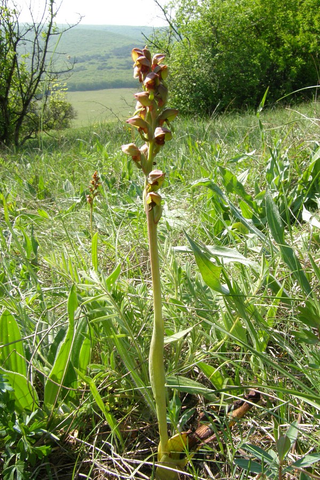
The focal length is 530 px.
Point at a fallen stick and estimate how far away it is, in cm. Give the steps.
Location: (232, 418)
Opposite edges: (188, 445), (260, 393)
Size in the image = sqrt((260 - 188)**2 + (445 - 393)**2) = 89 px
True size ~ 6.6 cm
Distance from the camera = focal length * true size / size in the image = 530 * 6.6 / 89 = 39.3 cm
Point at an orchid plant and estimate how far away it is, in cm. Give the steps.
Location: (153, 182)
Opposite edges: (147, 50), (163, 476)
Size in the image = sqrt((163 - 147)**2 + (476 - 50)**2) = 426 px
True size ~ 26.8 cm
Distance from the camera = focal length * true size / size in the image = 530 * 26.8 / 426 = 33.3 cm
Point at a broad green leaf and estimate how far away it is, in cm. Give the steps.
Location: (62, 358)
Opposite edges: (54, 404), (75, 286)
Size in the image = sqrt((75 - 54)**2 + (404 - 286)**2) = 120 px
True size ~ 9.6 cm
Distance from the camera = focal length * true size / size in the image = 530 * 9.6 / 120 = 42.4 cm
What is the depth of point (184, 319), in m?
0.468
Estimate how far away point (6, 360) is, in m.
0.425
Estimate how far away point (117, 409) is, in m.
0.424
